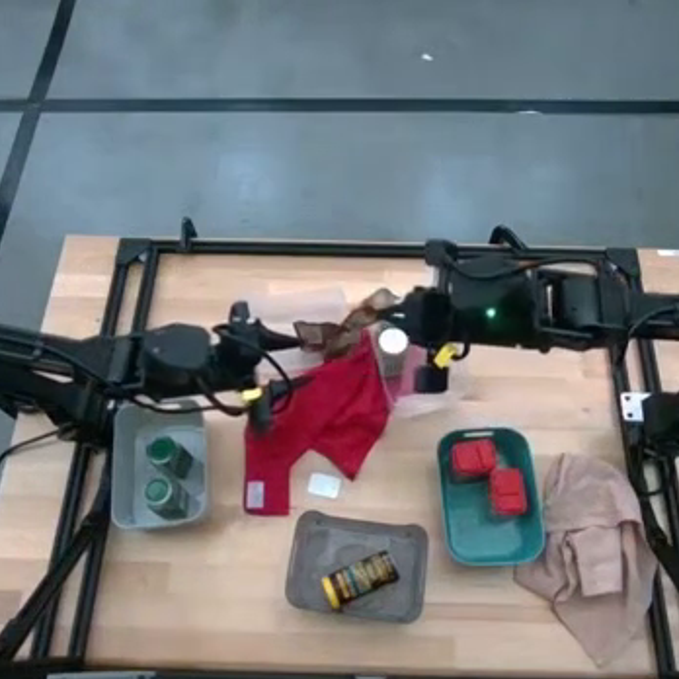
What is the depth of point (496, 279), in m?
0.605
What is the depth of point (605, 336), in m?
0.635
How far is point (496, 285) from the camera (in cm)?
60.3
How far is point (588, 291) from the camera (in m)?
0.633
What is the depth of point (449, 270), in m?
0.725
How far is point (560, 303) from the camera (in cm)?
64.3
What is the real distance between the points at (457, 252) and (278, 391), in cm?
29.0
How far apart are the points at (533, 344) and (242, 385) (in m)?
0.377
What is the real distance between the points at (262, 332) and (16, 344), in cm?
29.3
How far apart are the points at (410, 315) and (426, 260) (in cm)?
8.3
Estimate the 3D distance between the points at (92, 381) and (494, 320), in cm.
47.8
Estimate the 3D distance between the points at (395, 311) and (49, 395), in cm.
50.6
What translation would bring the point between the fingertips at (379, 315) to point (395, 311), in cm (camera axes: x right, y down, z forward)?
1.9, -0.3, -2.5
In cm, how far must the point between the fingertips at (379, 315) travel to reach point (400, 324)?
4.4
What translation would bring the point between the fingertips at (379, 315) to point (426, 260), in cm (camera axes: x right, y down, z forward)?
5.2, -5.9, -7.2
